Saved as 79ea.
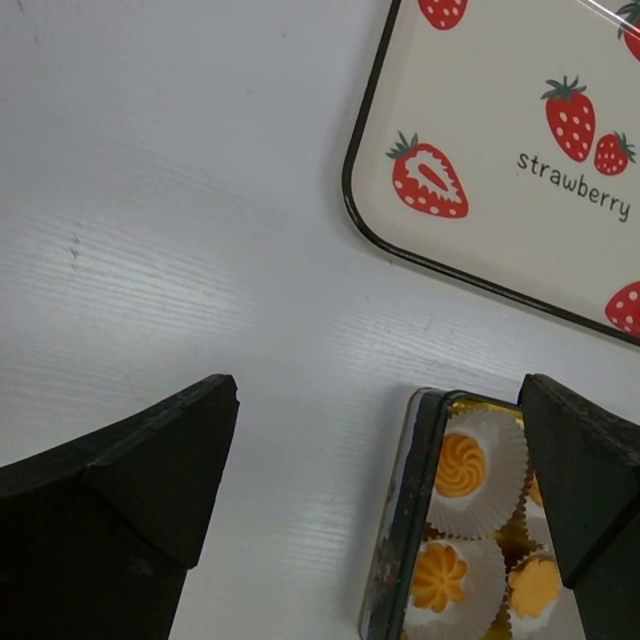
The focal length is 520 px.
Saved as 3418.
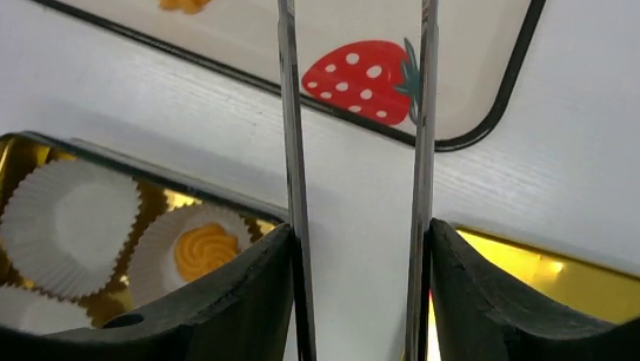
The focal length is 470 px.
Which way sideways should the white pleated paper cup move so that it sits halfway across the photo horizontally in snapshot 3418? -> right
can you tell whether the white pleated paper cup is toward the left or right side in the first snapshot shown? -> right
